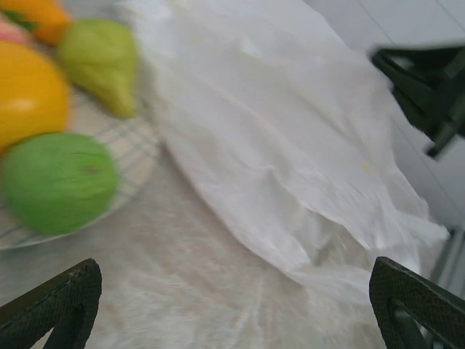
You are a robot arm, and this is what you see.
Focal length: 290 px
> If the plate at (138,156) were pushed to the left in the image, would it end up nearer the photo's centre?
no
> If you pull the plate at (138,156) toward the centre of the photo, on which side of it are you, right or left?
right
